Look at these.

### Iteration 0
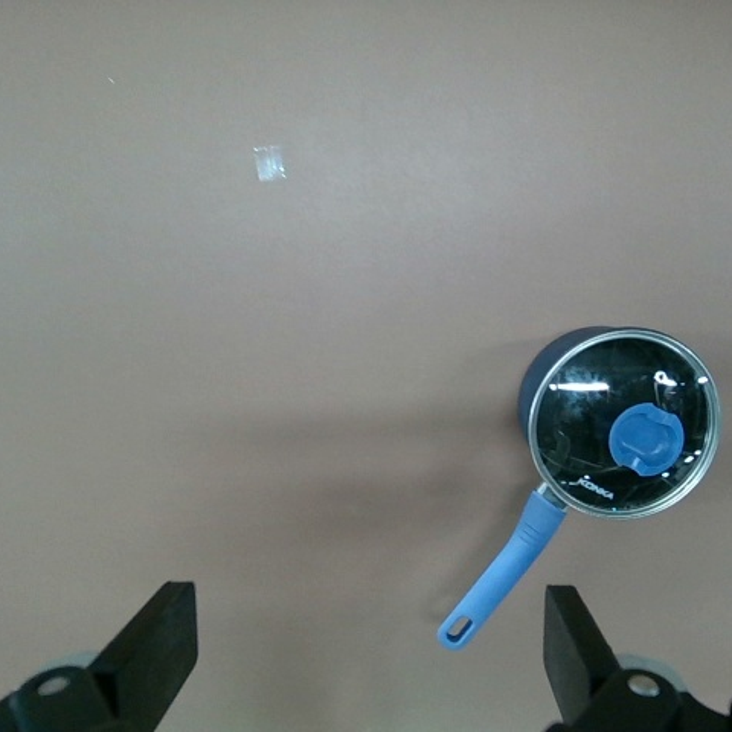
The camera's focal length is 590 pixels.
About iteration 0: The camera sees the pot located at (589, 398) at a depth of 50.6 cm.

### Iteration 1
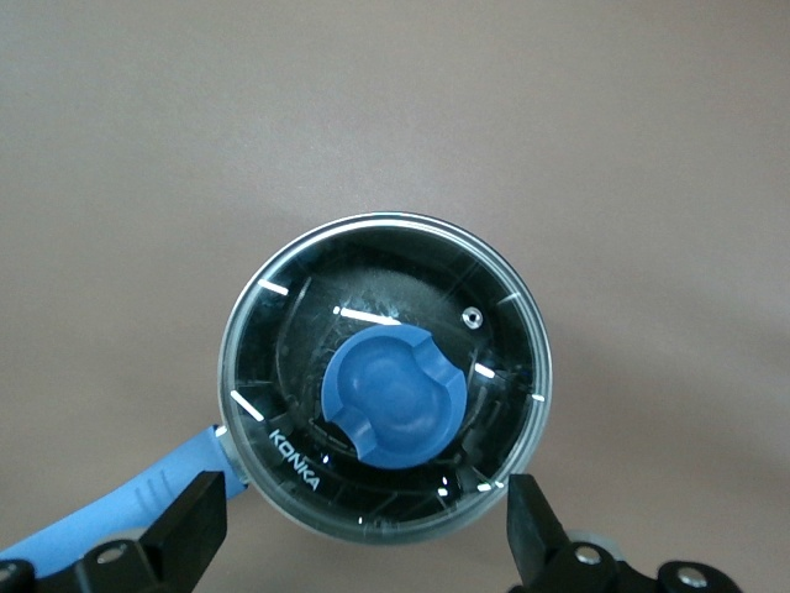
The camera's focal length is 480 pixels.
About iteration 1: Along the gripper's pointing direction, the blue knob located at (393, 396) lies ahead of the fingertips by 4.1 cm.
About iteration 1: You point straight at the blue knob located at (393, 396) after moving 0.8 cm right and 1.9 cm up.
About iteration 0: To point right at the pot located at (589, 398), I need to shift 16.3 cm right and 1.0 cm up.
